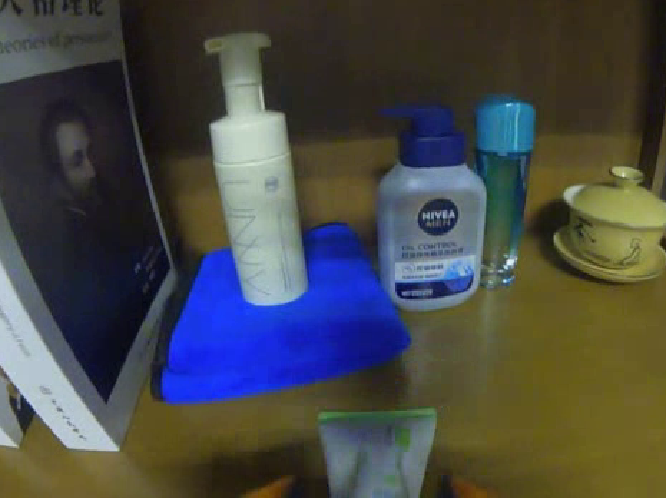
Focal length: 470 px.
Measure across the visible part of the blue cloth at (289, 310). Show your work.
True span ~ 12.3 cm
Edges: (171, 338), (380, 289)
Apparent span = sqrt((380 - 171)**2 + (338 - 289)**2) = 215 px
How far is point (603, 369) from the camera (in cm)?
23.8
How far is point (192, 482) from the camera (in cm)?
18.8
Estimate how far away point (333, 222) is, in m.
0.355
